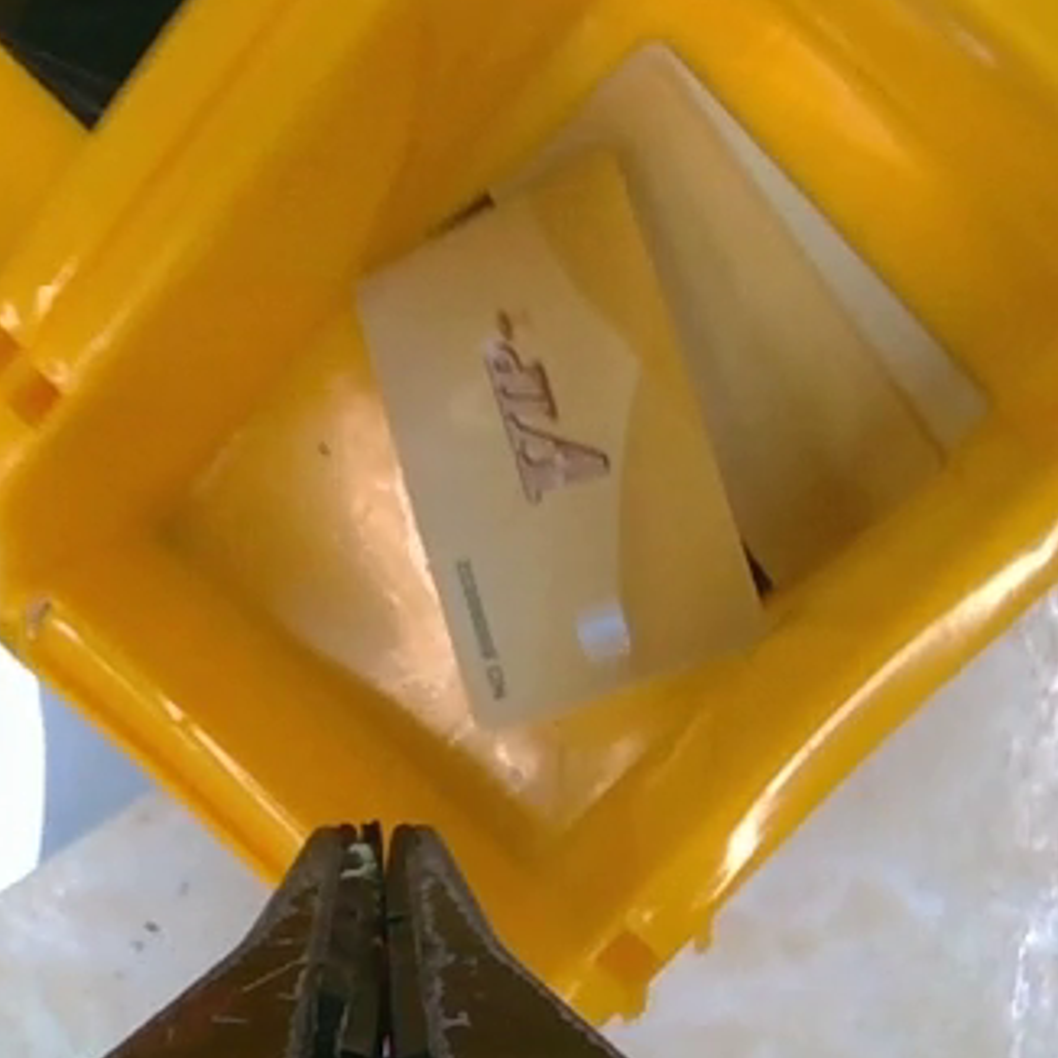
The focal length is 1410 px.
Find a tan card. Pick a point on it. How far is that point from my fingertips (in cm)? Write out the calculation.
Where the fingertips would meet: pixel (378, 852), depth ≈ 14.9 cm
Tan card: pixel (543, 407), depth ≈ 23.8 cm
Forward = object depth − fingertip depth = 23.8 − 14.9 = 8.9 cm
Right of the fingertips ≈ 2.6 cm
Down from the fingertips ≈ -6.3 cm
Distance = √(forward² + right² + down²) = √(8.9² + 2.6² + (-6.3)²) = 11.2 cm
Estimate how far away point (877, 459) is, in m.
0.240
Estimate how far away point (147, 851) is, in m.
0.294
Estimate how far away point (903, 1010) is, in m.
0.262
